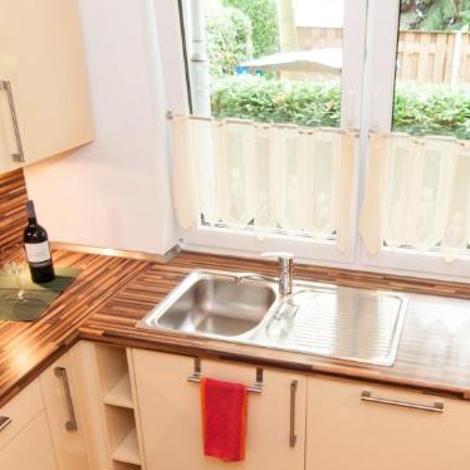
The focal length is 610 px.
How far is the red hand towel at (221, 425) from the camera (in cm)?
192.1
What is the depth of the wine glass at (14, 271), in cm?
222.9
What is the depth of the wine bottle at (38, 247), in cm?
216.8
